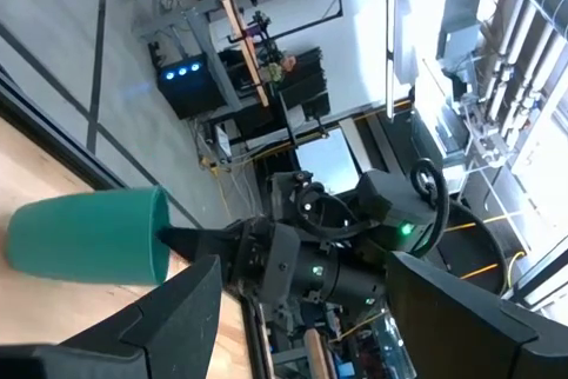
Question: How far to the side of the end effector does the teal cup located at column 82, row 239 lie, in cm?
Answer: Something like 13.8 cm left.

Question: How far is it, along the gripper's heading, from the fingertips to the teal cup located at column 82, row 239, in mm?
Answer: About 140 mm.

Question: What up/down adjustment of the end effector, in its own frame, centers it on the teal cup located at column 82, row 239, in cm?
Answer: Move the gripper 5.7 cm down.

